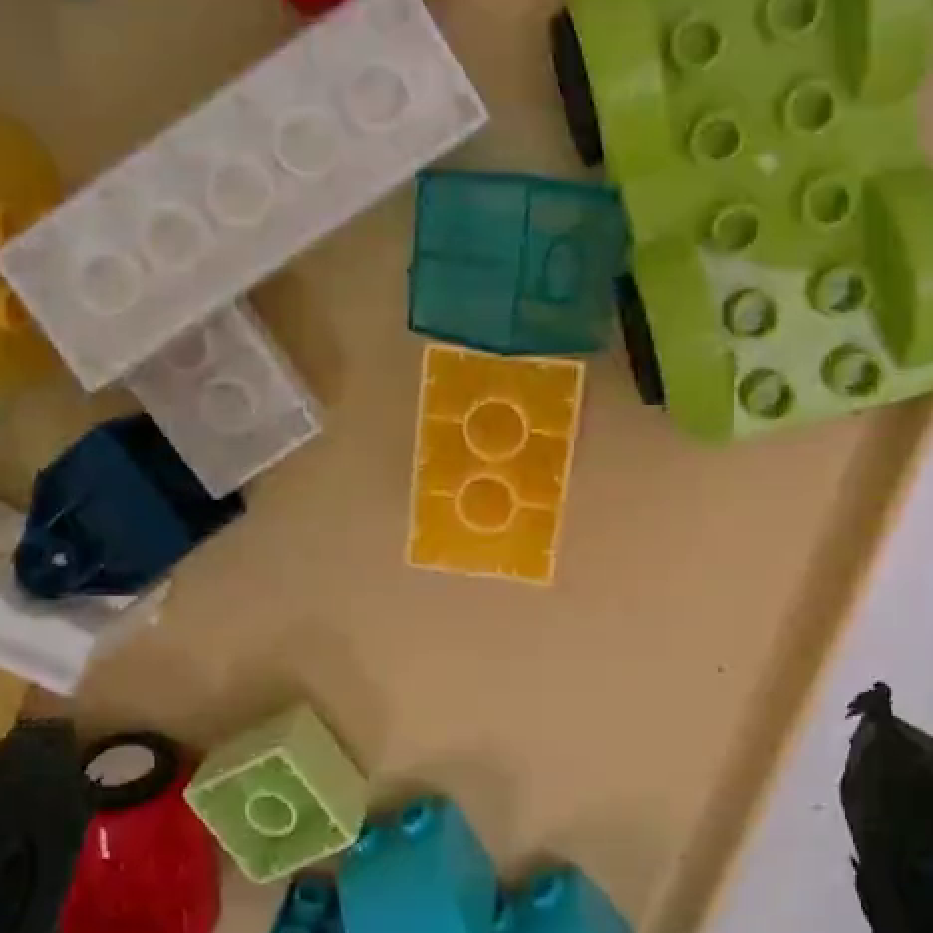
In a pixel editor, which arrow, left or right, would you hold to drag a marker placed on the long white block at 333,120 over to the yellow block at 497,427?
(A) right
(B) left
(A) right
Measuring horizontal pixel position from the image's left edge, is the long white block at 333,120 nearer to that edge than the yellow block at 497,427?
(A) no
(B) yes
(B) yes
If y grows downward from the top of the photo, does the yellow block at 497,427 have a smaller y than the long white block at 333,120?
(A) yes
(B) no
(B) no
